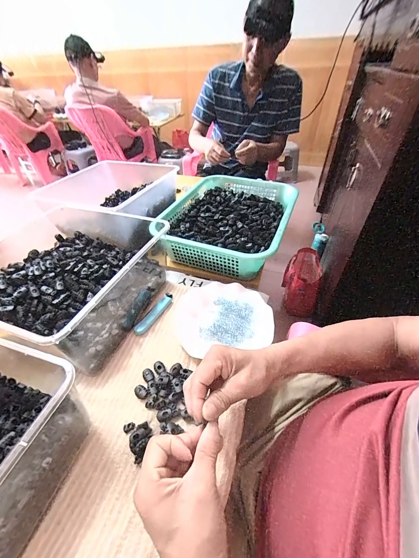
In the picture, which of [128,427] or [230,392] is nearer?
[230,392]

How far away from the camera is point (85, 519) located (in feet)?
0.89

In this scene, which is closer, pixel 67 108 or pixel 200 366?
pixel 200 366

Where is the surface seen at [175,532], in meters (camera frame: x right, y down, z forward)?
(-0.028, 0.207, 0.193)

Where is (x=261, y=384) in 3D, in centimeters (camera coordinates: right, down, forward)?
(6.2, 12.6, 28.3)

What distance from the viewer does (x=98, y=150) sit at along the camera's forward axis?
192.3cm

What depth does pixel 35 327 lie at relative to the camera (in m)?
0.39

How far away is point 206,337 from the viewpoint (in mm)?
432

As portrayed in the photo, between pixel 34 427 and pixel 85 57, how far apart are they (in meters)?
2.05

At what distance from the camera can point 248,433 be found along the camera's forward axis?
406 millimetres

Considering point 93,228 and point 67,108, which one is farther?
point 67,108

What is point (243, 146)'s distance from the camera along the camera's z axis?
946 mm

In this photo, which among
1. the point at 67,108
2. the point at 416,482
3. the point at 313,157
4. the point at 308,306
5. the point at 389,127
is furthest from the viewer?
the point at 313,157

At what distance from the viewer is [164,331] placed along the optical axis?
1.480ft

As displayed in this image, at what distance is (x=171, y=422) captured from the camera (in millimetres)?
325

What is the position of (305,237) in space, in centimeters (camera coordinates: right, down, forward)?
(64.1, -28.1, 159.0)

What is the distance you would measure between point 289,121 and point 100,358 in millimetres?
1415

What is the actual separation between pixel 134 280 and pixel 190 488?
35.8 centimetres

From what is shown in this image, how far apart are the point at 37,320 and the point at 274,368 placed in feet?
1.26

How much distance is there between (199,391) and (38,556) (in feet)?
0.79

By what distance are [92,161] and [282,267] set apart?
7.118ft

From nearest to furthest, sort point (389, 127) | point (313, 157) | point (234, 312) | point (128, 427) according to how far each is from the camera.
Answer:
point (128, 427) < point (234, 312) < point (389, 127) < point (313, 157)

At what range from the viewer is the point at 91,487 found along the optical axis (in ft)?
0.96
